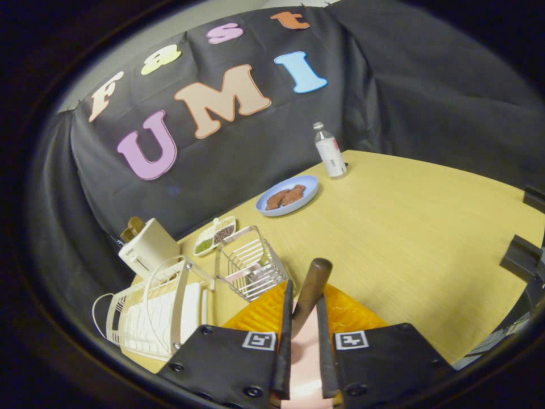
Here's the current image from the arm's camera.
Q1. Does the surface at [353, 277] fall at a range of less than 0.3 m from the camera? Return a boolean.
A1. true

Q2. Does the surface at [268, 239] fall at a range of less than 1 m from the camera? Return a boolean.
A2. true

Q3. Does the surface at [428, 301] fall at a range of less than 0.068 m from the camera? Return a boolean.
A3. false

